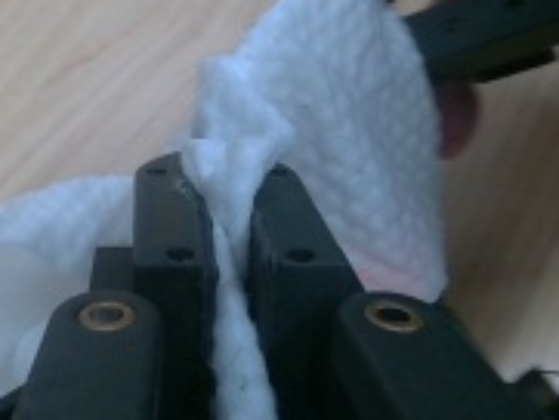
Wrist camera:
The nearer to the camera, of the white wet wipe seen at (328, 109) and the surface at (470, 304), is the white wet wipe seen at (328, 109).
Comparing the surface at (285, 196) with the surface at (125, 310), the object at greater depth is the surface at (285, 196).
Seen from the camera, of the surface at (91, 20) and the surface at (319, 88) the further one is the surface at (91, 20).
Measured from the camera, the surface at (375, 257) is ten centimetres away.
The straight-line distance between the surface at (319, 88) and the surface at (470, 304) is twelve centimetres.
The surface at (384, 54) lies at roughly eleven centimetres from the camera.
